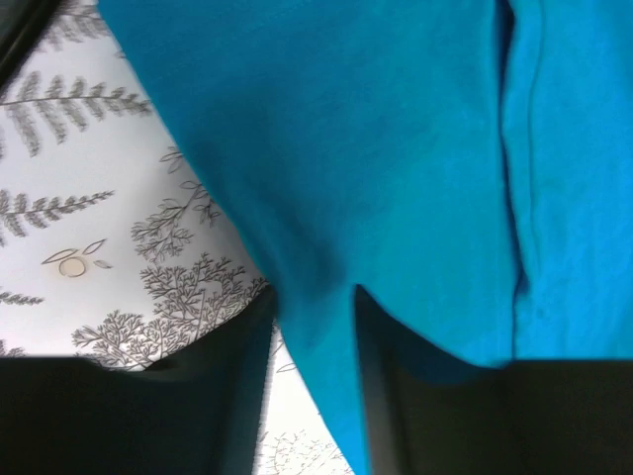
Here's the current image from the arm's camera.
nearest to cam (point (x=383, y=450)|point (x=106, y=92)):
point (x=383, y=450)
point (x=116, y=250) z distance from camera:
126 millimeters
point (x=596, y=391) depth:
32 millimeters
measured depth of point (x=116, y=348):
141 millimeters
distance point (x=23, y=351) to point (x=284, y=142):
113 millimeters
